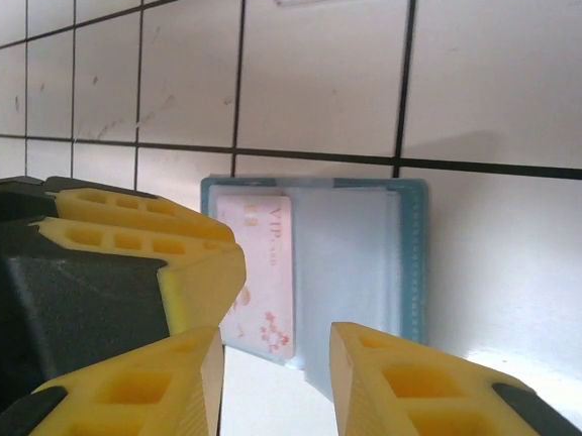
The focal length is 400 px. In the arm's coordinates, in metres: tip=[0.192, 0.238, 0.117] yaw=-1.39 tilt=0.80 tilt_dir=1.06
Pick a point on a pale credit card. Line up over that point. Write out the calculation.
Pale credit card: pixel (262, 276)
Where the gripper would land: (416, 278)
Gap right in the image ≈ -0.085 m
Gap up in the image ≈ -0.008 m
Image right, in the arm's axes = (cos(yaw), sin(yaw)) = (cos(-1.39), sin(-1.39)) = (0.180, -0.984)
Image up, in the arm's axes = (-sin(yaw), cos(yaw)) = (0.984, 0.180)
Move = gap right · image right + gap up · image up = -0.085 · (0.180, -0.984) + (-0.008) · (0.984, 0.180) = (-0.023, 0.082) m
Target = tip + move = (0.192, 0.238) + (-0.023, 0.082) = (0.169, 0.320) m
Length of the move = √((-0.023)² + 0.082²) = 0.085 m
Lined up before moving (within 0.02 m)? 0.085 ≥ 0.02, so no
